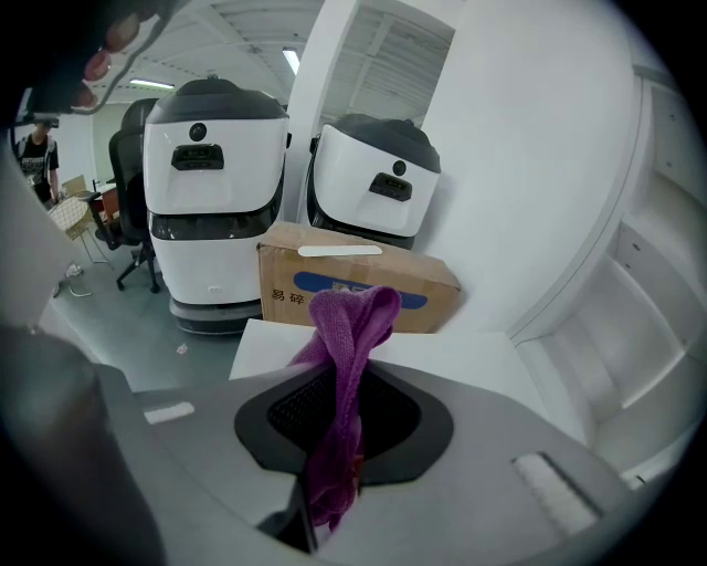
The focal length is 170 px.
The point at x=481, y=269 or the cloth @ x=348, y=331, farther from camera?
[a] the cloth @ x=348, y=331 [b] the point at x=481, y=269
Answer: b
The point at x=393, y=148 or the point at x=433, y=371, farther from camera?
[a] the point at x=433, y=371 [b] the point at x=393, y=148
Answer: b
The point at x=464, y=366 or the point at x=475, y=287, farther from camera?
[a] the point at x=475, y=287 [b] the point at x=464, y=366
Answer: a
The point at x=433, y=222 or the point at x=224, y=268, farther from camera?
[a] the point at x=433, y=222 [b] the point at x=224, y=268
Answer: a
The cloth @ x=348, y=331 and the point at x=224, y=268: distance?
[a] 66 cm [b] 43 cm [c] 102 cm
Answer: a
What's the straight distance from the point at x=393, y=148 over to the point at x=464, y=366?
[a] 135 cm [b] 28 cm [c] 61 cm [d] 296 cm
Answer: c
